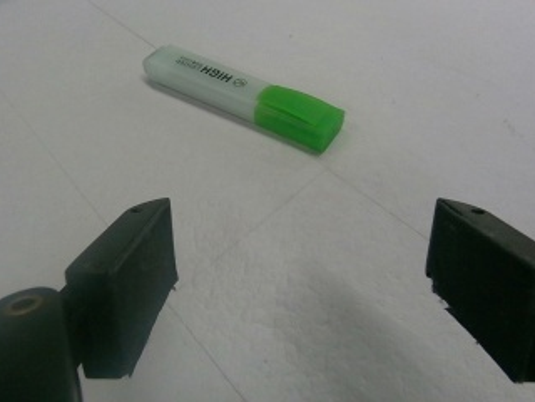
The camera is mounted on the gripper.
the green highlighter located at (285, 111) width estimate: 2 cm
